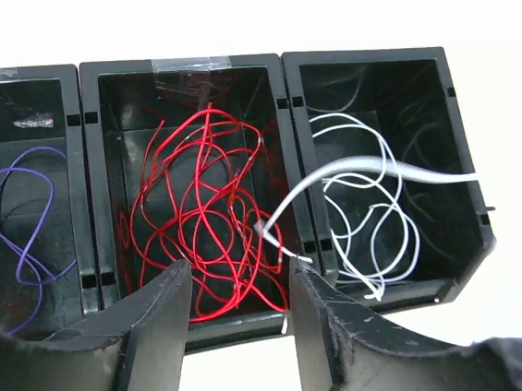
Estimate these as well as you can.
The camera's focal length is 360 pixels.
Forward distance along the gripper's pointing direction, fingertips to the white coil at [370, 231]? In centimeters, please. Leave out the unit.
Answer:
10.3
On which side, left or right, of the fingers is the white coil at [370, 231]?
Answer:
right
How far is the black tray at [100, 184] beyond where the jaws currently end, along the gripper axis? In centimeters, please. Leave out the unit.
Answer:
5.7
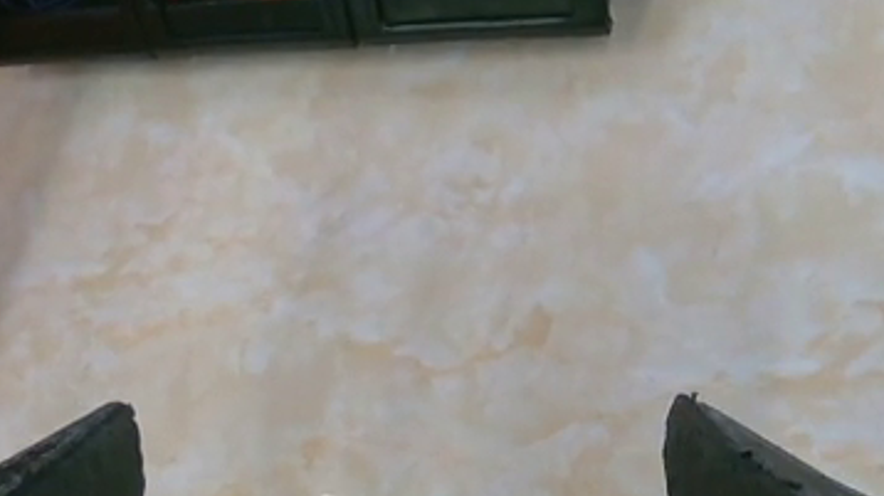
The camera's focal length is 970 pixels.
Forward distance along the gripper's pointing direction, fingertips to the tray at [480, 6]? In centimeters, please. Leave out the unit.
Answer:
28.6
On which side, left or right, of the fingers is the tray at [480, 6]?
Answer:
right
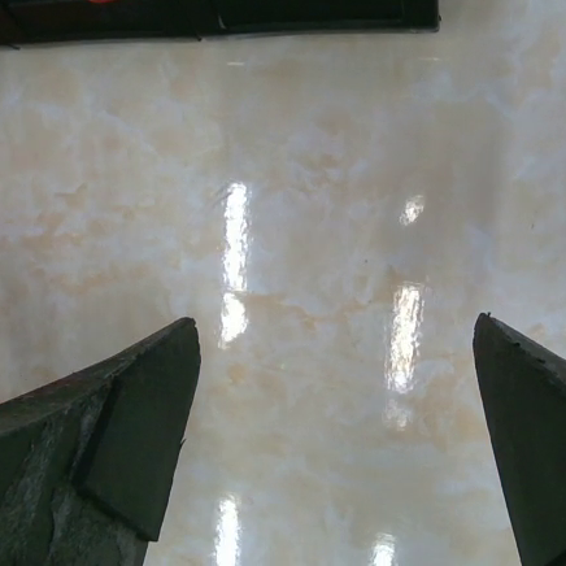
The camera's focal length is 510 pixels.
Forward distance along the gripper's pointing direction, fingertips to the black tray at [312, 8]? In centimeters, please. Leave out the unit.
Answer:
15.4
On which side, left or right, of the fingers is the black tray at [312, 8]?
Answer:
left
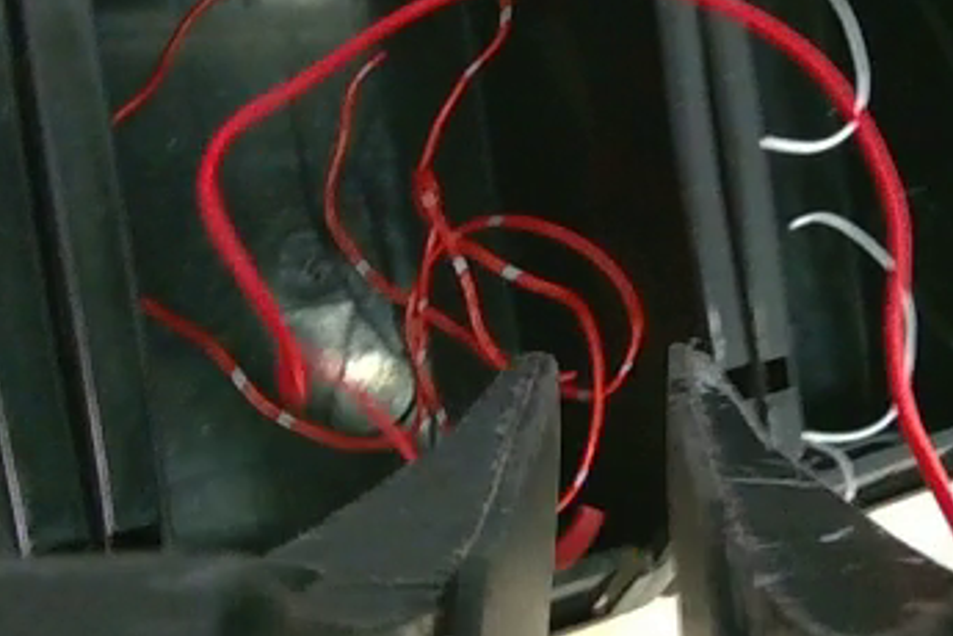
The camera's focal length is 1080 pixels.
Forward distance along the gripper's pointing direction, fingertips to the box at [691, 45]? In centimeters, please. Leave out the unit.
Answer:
8.4
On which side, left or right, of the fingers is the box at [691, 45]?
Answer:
right
